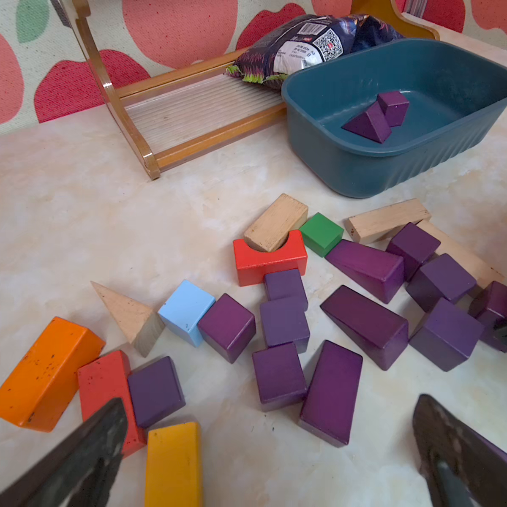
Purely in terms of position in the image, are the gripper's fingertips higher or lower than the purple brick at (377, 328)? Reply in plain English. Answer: The gripper's fingertips are lower in the image.
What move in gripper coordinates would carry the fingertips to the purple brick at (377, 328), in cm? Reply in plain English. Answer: Measured from the fingertips in the tool frame, the purple brick at (377, 328) lies 7.8 cm right, 5.0 cm down and 9.2 cm forward.
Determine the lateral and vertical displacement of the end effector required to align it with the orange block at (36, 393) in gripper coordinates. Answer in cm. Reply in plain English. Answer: It's 14.0 cm left and 6.4 cm down in the gripper's frame.
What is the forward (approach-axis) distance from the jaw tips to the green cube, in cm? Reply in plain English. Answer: The green cube: 17.3 cm.
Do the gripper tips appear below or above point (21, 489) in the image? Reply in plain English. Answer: In the image, the gripper tips are above point (21, 489).
